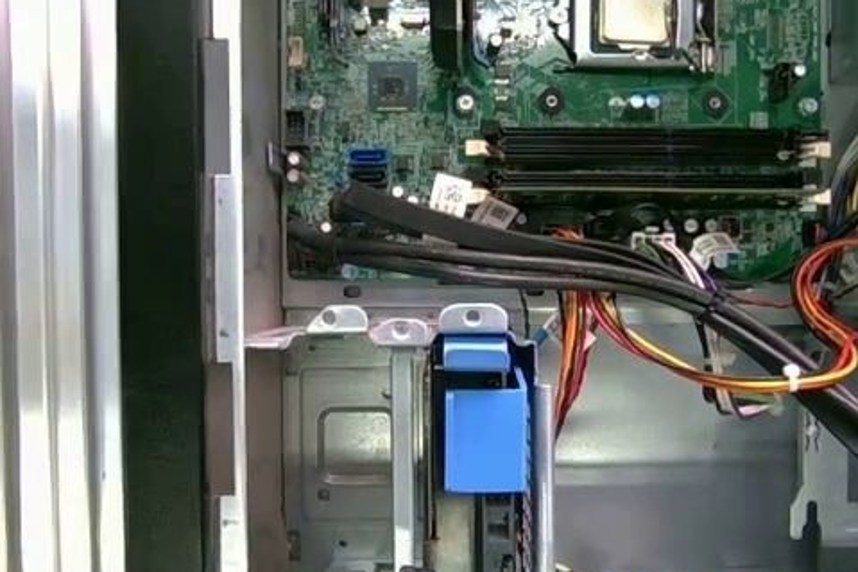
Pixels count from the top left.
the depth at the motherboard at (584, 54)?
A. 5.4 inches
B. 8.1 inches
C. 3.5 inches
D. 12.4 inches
D. 12.4 inches
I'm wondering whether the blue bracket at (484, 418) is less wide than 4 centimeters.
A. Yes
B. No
A. Yes
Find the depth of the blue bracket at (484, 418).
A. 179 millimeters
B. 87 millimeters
A. 179 millimeters
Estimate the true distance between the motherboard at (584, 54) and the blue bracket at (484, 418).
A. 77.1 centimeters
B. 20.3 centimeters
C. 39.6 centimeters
B. 20.3 centimeters
